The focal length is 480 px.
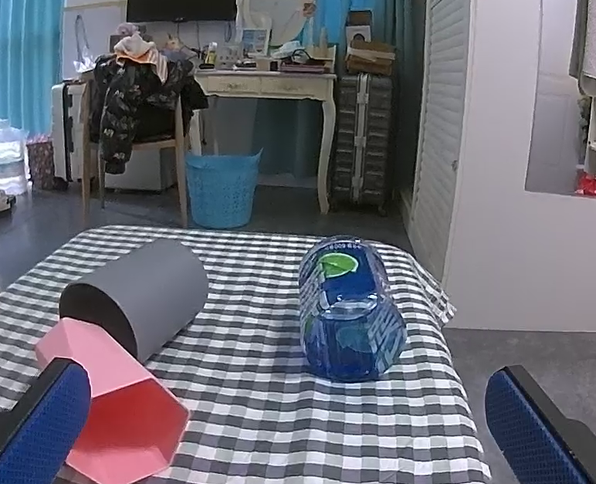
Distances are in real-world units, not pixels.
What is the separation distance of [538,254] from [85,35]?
295.7 cm

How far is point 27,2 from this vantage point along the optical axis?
9.095ft

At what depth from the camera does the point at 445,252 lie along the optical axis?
132.7 centimetres

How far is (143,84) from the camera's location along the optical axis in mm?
1705

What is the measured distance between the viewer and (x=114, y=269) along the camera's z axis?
30.3 centimetres

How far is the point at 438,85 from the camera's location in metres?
1.61

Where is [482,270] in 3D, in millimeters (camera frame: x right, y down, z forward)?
(536, 85, 1315)

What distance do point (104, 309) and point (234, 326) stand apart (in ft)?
0.40

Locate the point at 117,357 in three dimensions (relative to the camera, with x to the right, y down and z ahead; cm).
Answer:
(-9.3, 6.0, 23.1)

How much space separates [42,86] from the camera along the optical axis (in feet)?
9.76

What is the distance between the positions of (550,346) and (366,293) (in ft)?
4.10

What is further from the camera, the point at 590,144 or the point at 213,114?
the point at 213,114

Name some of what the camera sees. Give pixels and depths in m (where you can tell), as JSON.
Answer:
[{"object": "pink faceted cup", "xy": [117, 415], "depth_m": 0.207}, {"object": "grey cup", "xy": [140, 299], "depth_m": 0.293}, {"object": "blue water bottle", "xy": [350, 319]}]

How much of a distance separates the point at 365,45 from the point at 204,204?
1.17 metres

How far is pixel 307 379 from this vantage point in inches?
12.29

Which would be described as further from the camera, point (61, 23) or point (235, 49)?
point (61, 23)

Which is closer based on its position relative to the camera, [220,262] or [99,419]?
[99,419]

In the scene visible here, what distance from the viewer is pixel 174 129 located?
77.26 inches
